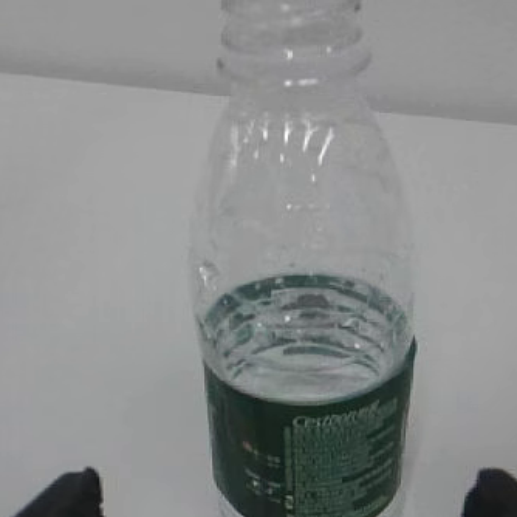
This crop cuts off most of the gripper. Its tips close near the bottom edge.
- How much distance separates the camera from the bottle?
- About 18.2 cm
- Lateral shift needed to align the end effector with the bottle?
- 0.8 cm right
